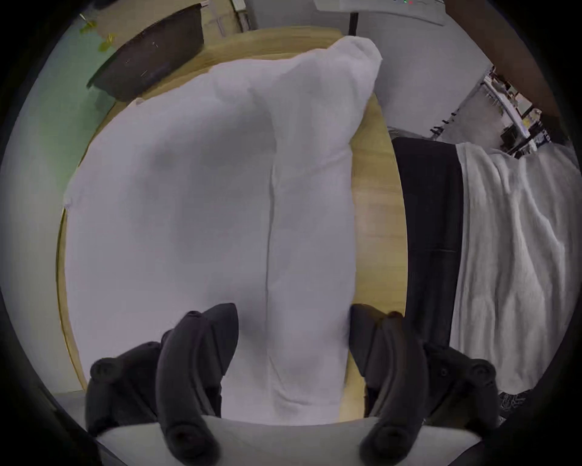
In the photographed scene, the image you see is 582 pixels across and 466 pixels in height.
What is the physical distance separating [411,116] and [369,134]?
3.680ft

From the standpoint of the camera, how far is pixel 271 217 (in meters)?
0.126

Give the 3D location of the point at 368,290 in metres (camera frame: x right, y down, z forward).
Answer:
(0.058, 0.043, 0.116)

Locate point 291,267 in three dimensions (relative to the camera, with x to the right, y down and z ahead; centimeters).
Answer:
(0.0, 2.4, 12.0)

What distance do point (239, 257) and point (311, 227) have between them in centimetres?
5.8

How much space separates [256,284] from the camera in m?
0.120

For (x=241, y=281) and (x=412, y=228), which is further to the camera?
(x=412, y=228)

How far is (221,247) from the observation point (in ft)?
0.417

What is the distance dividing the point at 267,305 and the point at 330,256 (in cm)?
5.8

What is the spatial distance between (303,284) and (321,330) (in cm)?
4.0

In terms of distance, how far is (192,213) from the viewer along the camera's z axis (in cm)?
13.4

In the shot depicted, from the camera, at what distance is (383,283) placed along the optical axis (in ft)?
0.379

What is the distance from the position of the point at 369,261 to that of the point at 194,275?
138mm

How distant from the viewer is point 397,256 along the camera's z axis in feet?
0.385

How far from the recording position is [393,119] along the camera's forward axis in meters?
0.821

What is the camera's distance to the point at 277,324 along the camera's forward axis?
4.45 inches

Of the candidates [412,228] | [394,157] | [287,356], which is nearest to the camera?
[287,356]

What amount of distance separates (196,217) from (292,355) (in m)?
0.136

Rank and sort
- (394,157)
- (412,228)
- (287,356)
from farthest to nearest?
1. (412,228)
2. (394,157)
3. (287,356)

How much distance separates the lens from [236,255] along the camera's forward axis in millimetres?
125

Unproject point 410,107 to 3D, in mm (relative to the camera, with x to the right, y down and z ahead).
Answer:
(719, -756, 684)

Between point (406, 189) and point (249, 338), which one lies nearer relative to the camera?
point (249, 338)
